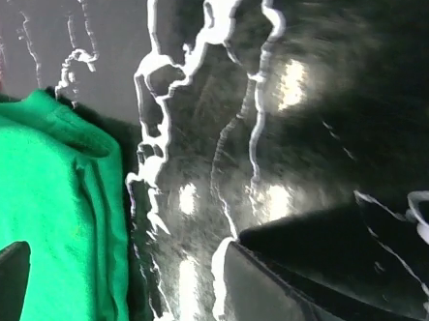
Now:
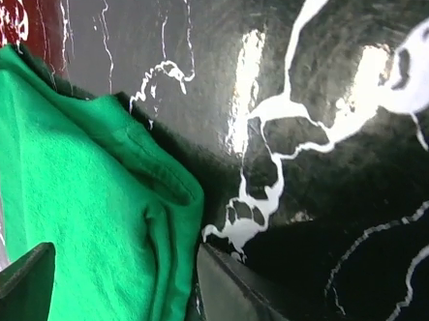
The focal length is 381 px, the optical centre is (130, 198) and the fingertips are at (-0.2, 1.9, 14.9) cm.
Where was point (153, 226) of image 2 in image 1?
[83, 176]
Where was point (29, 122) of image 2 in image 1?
out of view
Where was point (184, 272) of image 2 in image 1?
[117, 218]
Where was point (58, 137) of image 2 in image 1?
[1, 131]
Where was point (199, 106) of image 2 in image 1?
[104, 78]
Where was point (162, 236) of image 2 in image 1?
[92, 184]
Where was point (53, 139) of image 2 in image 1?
out of view
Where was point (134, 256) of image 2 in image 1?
[73, 208]
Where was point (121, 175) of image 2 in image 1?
[54, 144]
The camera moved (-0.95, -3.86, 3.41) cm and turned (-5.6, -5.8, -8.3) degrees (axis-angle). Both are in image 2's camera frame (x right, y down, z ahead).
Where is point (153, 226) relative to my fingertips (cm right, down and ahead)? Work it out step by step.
Same point in image 1: (83, 176)
Lens distortion: small
Without the rotation = (83, 176) rotated by (5.6, 5.8, 8.3) degrees = (128, 135)
Parallax in y = 135 − 226 = -91 px
Pixels from centre = 135 − 198 = -63 px
Depth = (focal length × move down − pixels from centre × move ahead) ÷ parallax = (381 × (-3.86) − (-63) × 3.41) ÷ (-91) = (-1470.66 − (-214.83)) ÷ (-91) = -1255.83 ÷ (-91) = 13.8 cm
Right of the camera = (x − centre x) × depth ÷ focal length = (153 − 130) × 13.8 ÷ 381 = 0.8 cm
Down from the camera = (y − centre y) × depth ÷ focal length = (226 − 198) × 13.8 ÷ 381 = 1.0 cm
Offset = (right, down, depth) − fingertips = (0.8, 1.0, 13.8) − (-0.2, 1.9, 14.9) = (1.0, -0.9, -1.1) cm
Between the fingers? maybe
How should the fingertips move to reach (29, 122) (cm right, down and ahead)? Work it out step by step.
Same point in image 1: out of view, so can't triangulate
Estimated depth ≈ 20.3 cm
Right of the camera = (x − centre x) × depth ÷ focal length = (29 − 130) × 20.3 ÷ 381 = -5.4 cm
Down from the camera = (y − centre y) × depth ÷ focal length = (122 − 198) × 20.3 ÷ 381 = -4.0 cm
Offset = (right, down, depth) − fingertips = (-5.4, -4.0, 20.3) − (-0.2, 1.9, 14.9) = (-5.2, -5.9, 5.4) cm
Between the fingers? no
